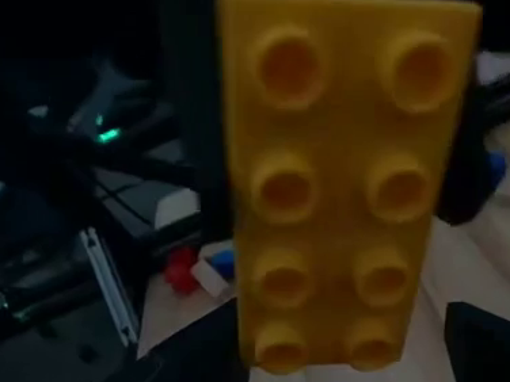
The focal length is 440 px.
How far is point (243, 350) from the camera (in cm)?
7.9
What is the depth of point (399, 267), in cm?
7.4
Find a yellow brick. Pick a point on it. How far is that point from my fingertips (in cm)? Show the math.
Where the fingertips would meet: pixel (356, 314), depth: about 10.9 cm
Yellow brick: pixel (342, 183), depth: about 6.8 cm
Ahead = object depth - fingertip depth = 6.8 - 10.9 = -4.1 cm
Right of the fingertips: about -0.6 cm
Down from the fingertips: about -2.7 cm
Distance = sqrt(ahead^2 + right^2 + down^2) = sqrt((-4.1)^2 + (-0.6)^2 + (-2.7)^2) = 4.9 cm
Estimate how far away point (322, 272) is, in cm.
7.4
